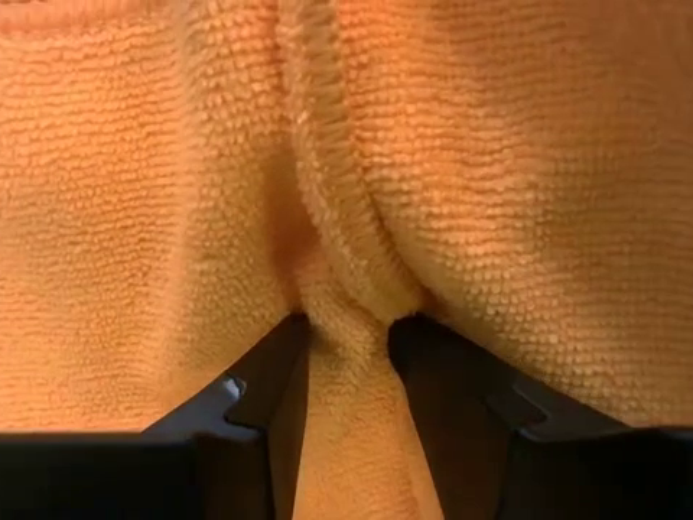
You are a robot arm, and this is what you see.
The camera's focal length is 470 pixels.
Estimate the distance from the camera to pixel <618, 296>. Reply in plain English. It's 9.5 centimeters away.
How much further from the lens than pixel <547, 234> is pixel <402, 451>? Reply in plain English. Pixel <402, 451> is 2.2 centimeters farther back.
Give the depth of pixel <116, 361> relative to the camera. Reply in plain English. Depth: 11.1 centimeters.
How far is it from pixel <526, 299> over to pixel <547, 234>? Reply in plain English. Around 1.3 centimeters, point to point.
Quick sanity check: pixel <526, 299> more than 5.4 centimeters out from the camera? yes
